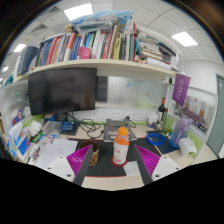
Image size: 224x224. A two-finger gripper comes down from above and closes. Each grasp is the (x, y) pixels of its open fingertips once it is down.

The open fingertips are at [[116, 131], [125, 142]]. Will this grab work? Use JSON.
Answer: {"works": true}

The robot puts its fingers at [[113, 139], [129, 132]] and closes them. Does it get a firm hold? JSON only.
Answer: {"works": true}

